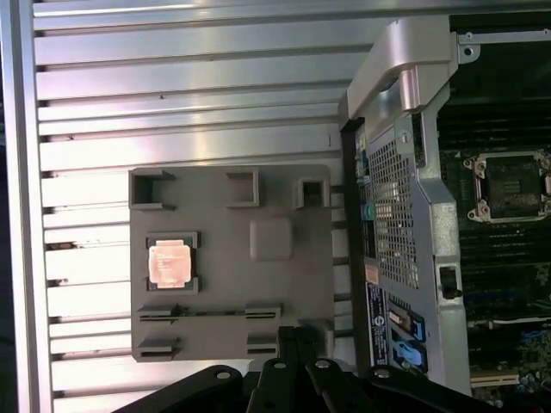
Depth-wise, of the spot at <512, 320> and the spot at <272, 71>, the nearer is the spot at <512, 320>.
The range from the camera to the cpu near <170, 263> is 13.8 inches.
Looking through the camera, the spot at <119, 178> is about 14.7 inches away.
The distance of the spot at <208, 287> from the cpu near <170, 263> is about 1.9 inches.
